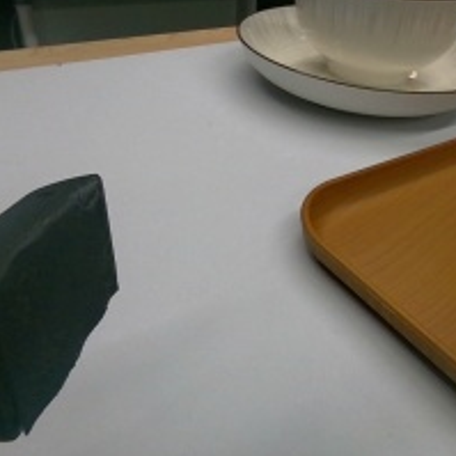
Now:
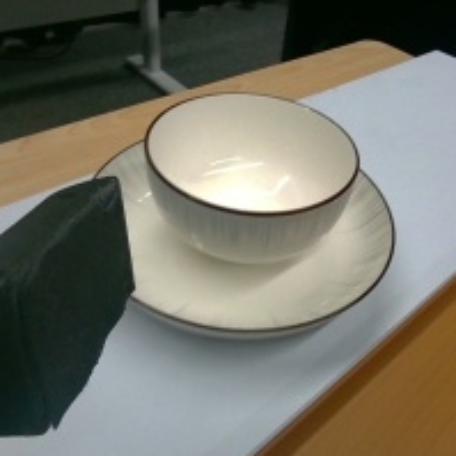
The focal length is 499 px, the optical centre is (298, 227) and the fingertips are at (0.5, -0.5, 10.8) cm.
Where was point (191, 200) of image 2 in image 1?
out of view
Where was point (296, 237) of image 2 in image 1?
[422, 30]
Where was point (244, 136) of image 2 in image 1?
out of view
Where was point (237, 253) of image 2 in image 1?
[369, 49]
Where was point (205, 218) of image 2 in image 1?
[348, 3]
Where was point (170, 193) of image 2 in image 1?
out of view
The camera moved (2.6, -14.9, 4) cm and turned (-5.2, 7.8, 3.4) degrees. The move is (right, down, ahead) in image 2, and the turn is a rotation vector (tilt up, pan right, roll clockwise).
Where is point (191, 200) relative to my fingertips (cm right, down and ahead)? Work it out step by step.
Same point in image 1: out of view, so can't triangulate
Depth ≈ 22.7 cm
Right of the camera = (x − centre x) × depth / focal length = (191 − 298) × 22.7 / 499 = -4.9 cm
Down from the camera = (y − centre y) × depth / focal length = (200 − 227) × 22.7 / 499 = -1.2 cm
From the fingertips = (right, down, depth) − fingertips = (-4.9, -1.2, 22.7) − (0.5, -0.5, 10.8) = (-5.4, -0.7, 11.9) cm
Would closing now pinch that exact spot? no
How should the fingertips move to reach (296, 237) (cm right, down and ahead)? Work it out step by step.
Same point in image 1: (422, 30)
Lens distortion: small
Corrected for the turn = (422, 30) rotated by (5.2, -7.8, -3.4) degrees = (342, -24)
Parallax in y = -24 − 237 = -261 px
Pixels from centre = -24 − 227 = -251 px
Depth = (focal length × move down − pixels from centre × move ahead) / parallax = (499 × (-14.9) − (-251) × 4) / (-261) = (-7435.1 − (-1004)) / (-261) = -6431.1 / (-261) = 24.6 cm
Right of the camera = (x − centre x) × depth / focal length = (296 − 298) × 24.6 / 499 = -0.1 cm
Down from the camera = (y − centre y) × depth / focal length = (237 − 227) × 24.6 / 499 = 0.5 cm
From the fingertips = (right, down, depth) − fingertips = (-0.1, 0.5, 24.6) − (0.5, -0.5, 10.8) = (-0.6, 1.0, 13.8) cm
Would closing now pinch that exact spot? no
